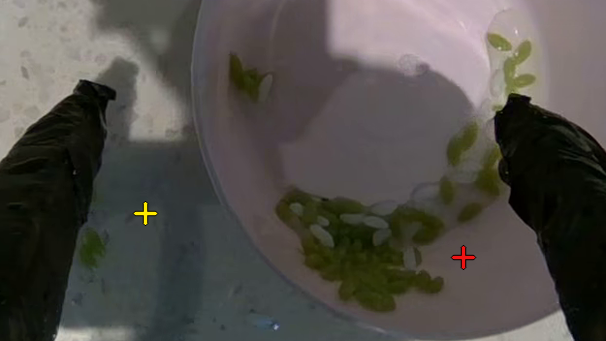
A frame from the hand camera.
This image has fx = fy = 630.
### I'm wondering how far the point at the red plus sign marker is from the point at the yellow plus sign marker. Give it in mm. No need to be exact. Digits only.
93

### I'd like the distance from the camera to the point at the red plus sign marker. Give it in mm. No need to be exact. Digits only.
185

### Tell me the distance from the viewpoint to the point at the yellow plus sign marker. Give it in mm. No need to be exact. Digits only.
185

